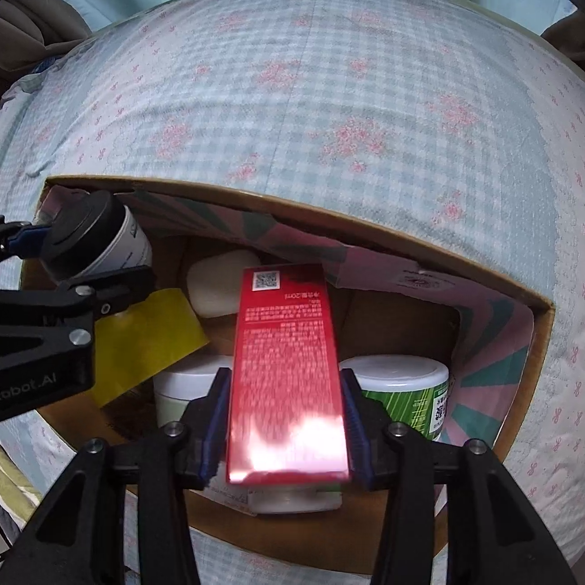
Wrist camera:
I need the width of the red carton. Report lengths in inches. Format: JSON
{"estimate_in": 1.5}

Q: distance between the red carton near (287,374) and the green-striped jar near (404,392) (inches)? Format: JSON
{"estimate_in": 2.4}

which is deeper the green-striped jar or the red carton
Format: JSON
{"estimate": "green-striped jar"}

